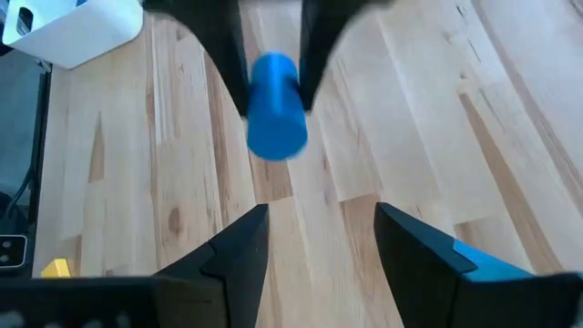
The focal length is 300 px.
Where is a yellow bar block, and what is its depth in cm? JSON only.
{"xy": [56, 270], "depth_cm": 38.0}
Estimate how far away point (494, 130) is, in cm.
25.9
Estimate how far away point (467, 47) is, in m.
0.284
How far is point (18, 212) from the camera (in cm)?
43.8
